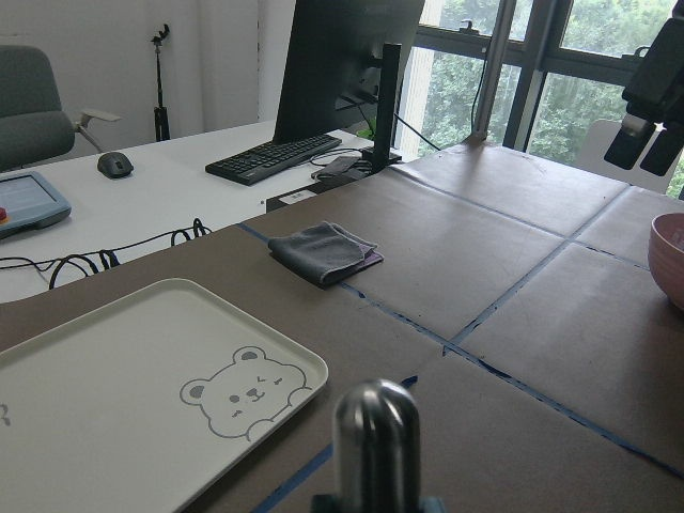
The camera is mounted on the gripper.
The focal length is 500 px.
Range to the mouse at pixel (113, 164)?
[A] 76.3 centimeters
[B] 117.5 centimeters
[B]
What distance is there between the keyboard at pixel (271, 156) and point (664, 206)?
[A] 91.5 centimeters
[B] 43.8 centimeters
[A]
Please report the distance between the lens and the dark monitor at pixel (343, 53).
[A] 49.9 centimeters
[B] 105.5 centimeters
[B]
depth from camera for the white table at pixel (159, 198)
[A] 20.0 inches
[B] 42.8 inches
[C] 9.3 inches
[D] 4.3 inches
[B]
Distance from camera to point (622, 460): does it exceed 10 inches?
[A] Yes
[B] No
[A]
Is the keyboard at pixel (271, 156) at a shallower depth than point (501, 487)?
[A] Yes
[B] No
[B]
